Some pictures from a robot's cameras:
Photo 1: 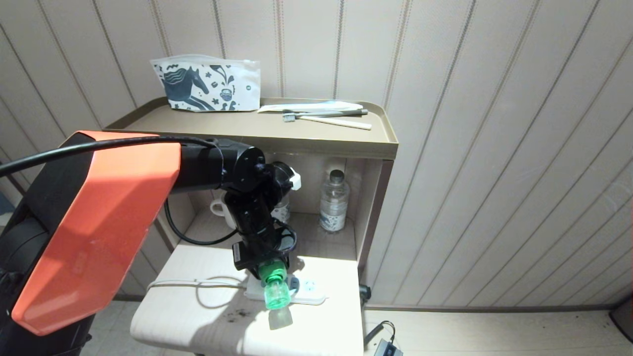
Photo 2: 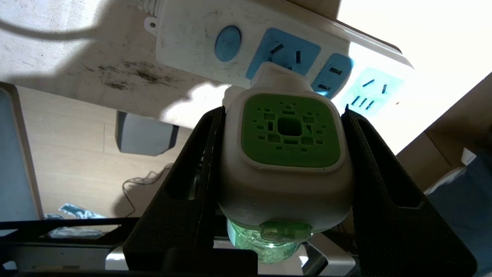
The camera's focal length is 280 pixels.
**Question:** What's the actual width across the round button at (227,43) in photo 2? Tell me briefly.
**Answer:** Just about 1.3 cm.

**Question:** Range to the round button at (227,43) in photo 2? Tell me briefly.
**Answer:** Approximately 15.6 cm.

